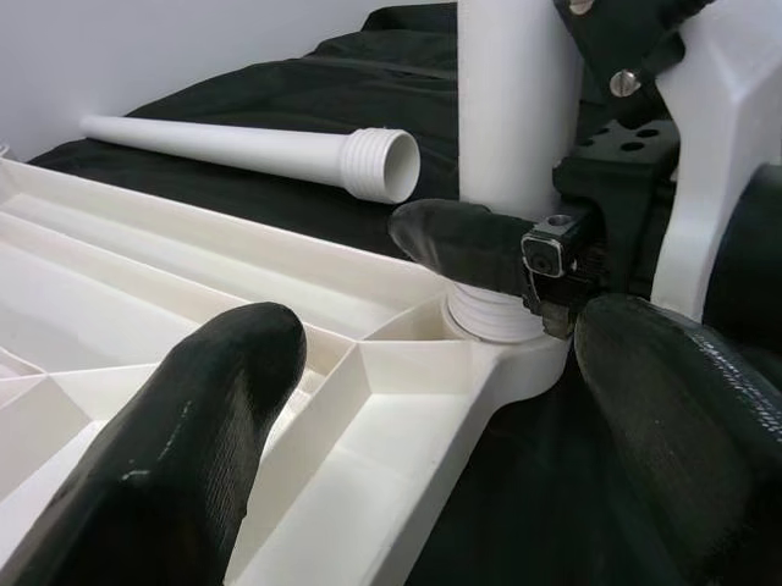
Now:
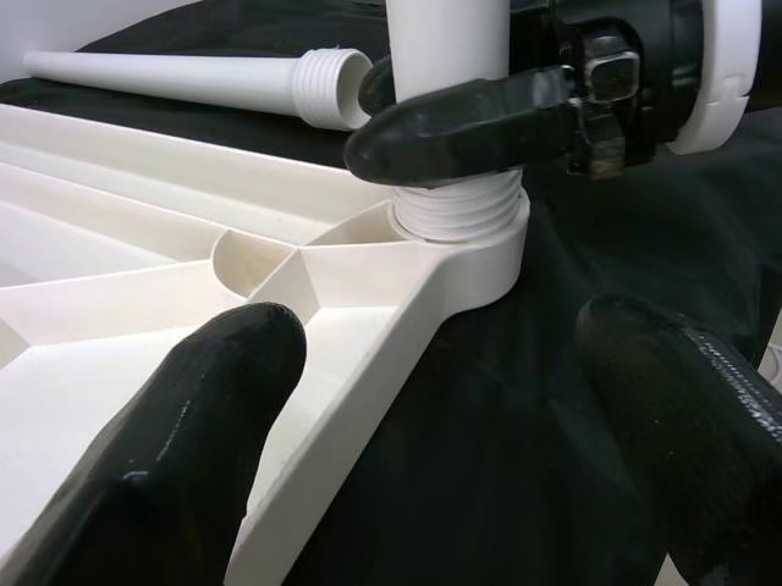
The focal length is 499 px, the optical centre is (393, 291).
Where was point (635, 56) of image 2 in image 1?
moved
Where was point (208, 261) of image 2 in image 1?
hidden
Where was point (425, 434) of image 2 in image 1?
[482, 529]
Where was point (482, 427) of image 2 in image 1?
[538, 525]
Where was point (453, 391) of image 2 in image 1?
[508, 483]
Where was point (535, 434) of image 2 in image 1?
[594, 534]
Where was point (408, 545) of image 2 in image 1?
out of view
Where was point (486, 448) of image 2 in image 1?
[545, 548]
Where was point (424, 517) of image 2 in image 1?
out of view
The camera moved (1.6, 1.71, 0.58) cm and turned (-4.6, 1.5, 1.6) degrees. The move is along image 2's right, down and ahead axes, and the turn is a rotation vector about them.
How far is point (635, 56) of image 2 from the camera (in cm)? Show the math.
Match in image 1: it moved, so can't triangulate
Depth by eye ~ 12.6 cm
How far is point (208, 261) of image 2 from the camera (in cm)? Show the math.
Match in image 1: hidden, so can't triangulate
Depth by eye ~ 18.1 cm
